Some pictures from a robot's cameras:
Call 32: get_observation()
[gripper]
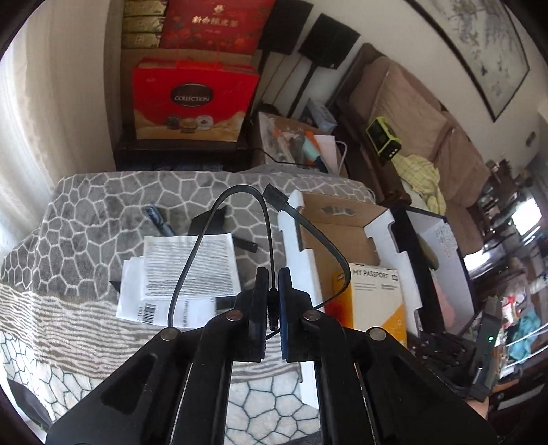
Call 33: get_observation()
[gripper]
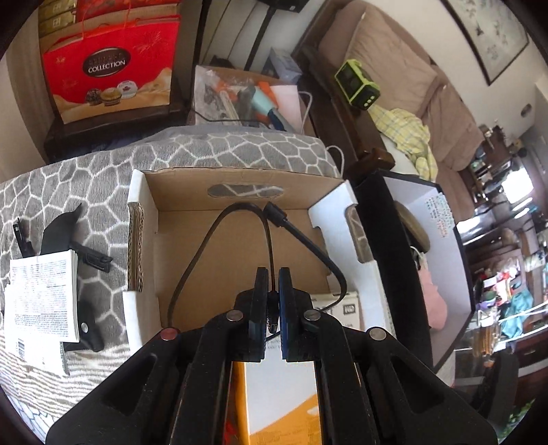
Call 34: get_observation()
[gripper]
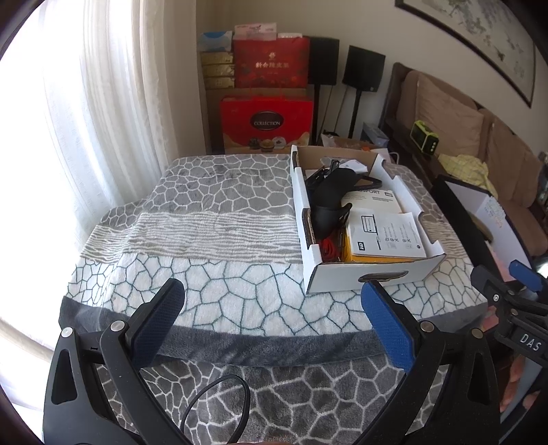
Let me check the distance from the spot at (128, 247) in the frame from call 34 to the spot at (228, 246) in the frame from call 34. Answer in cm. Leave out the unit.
16.1
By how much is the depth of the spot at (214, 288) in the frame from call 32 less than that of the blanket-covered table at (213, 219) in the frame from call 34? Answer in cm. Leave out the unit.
11.7
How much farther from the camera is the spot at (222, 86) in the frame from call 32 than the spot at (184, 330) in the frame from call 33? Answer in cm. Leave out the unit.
31.0
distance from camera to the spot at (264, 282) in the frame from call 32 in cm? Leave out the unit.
10.4
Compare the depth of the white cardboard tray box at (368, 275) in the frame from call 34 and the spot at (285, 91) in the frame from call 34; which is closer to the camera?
white cardboard tray box at (368, 275) in the frame from call 34
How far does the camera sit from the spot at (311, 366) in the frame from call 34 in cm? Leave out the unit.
18.2
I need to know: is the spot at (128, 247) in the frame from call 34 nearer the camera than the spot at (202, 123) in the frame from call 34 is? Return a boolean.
True
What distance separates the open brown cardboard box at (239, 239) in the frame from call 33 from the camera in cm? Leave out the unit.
18.9
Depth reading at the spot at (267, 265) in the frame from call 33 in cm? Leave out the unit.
19.0
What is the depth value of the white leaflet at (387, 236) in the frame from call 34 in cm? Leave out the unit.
23.2
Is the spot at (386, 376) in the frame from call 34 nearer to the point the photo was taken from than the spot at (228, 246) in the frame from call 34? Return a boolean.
True
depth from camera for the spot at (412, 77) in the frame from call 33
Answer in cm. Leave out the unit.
61.5
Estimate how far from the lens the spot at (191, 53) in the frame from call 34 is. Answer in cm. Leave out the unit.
40.6
